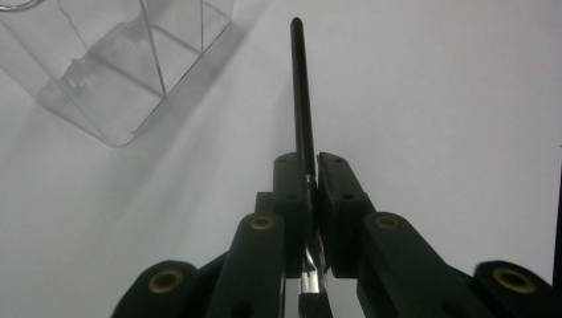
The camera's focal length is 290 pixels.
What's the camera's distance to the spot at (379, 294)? That's 0.062 meters.
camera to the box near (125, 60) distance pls The camera is 0.126 meters from the box near (125, 60).
